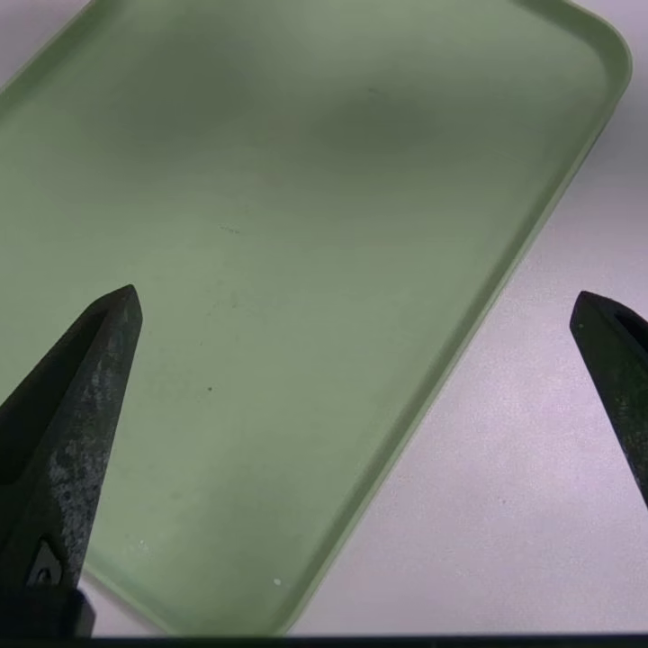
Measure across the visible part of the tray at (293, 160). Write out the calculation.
Real span: about 26.9 cm
Edges: (4, 88), (449, 366)
Span in the image = sqrt((449 - 4)^2 + (366 - 88)^2) = 525 px
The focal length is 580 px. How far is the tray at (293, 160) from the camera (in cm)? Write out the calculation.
Distance = focal length * real span / span in the image = 580 * 26.9 / 525 = 29.7 cm
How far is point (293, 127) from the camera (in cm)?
30.8
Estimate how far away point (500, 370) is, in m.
0.27
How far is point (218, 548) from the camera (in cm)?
24.7
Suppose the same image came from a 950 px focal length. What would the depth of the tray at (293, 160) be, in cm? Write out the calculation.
Distance = focal length * real span / span in the image = 950 * 26.9 / 525 = 48.7 cm
